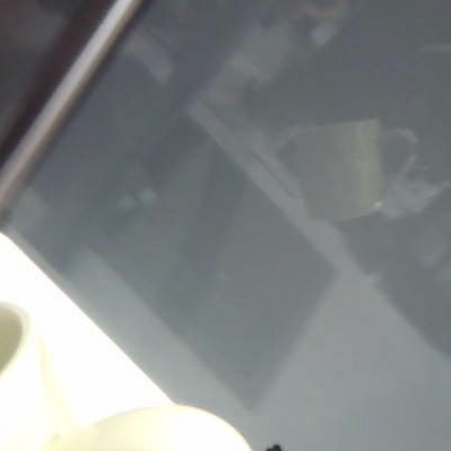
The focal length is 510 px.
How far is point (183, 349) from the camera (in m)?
0.374
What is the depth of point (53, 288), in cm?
38.1
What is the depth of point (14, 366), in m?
0.087
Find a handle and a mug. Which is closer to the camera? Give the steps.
Handle: at (187, 440), depth: about 8.6 cm
Mug: at (337, 158), depth: about 29.5 cm
Comparison: 8.6 < 29.5
Closer: handle
